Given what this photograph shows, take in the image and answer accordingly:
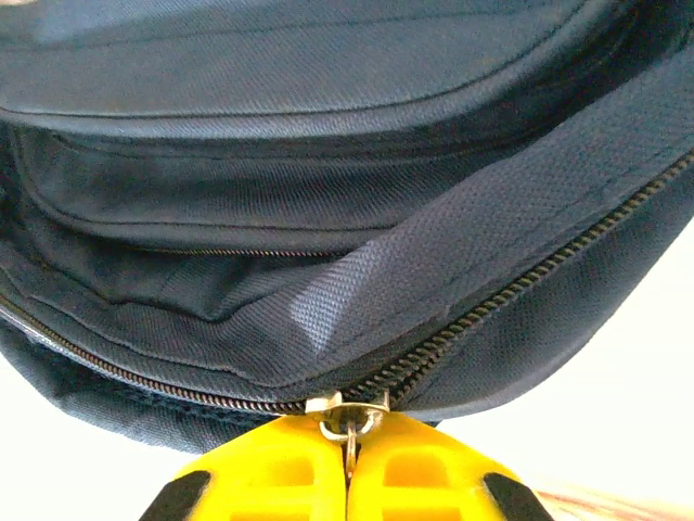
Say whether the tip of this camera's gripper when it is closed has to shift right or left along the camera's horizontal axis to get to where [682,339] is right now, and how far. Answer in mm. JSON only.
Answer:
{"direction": "right", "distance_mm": 115}

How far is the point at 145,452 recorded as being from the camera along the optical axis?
243 millimetres

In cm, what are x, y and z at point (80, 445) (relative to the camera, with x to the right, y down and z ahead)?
(-16.8, 11.4, 26.6)

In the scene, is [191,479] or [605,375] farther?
[605,375]

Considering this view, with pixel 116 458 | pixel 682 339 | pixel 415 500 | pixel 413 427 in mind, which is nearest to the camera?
pixel 415 500

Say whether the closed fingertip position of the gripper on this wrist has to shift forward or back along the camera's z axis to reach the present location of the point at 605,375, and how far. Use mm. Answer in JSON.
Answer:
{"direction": "forward", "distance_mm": 61}

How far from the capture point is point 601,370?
0.507 ft

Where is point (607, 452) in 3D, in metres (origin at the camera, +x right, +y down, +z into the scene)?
(0.092, 0.067, 0.150)

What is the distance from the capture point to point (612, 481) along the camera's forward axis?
151 mm

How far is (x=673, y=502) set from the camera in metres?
0.14

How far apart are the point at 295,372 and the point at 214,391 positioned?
0.074 feet

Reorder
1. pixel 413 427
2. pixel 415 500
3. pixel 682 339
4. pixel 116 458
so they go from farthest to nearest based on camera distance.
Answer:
pixel 116 458, pixel 682 339, pixel 413 427, pixel 415 500

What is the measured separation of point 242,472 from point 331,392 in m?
0.03

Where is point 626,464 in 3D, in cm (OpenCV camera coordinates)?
(9.8, 7.0, 14.9)

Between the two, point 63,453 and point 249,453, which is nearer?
point 249,453

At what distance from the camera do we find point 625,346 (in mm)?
152

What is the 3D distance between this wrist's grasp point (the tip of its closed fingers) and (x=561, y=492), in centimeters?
11.3

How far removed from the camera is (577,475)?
154mm

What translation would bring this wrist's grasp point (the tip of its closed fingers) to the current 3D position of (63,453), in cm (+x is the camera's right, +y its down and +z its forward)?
(-18.4, 8.6, 18.0)

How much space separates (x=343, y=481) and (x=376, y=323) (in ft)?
0.10

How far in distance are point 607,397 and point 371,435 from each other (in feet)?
0.40

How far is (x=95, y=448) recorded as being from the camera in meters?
0.26

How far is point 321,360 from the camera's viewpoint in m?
0.09

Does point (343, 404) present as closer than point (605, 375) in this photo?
Yes

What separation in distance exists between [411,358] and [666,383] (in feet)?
0.38

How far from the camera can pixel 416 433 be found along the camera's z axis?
76 millimetres
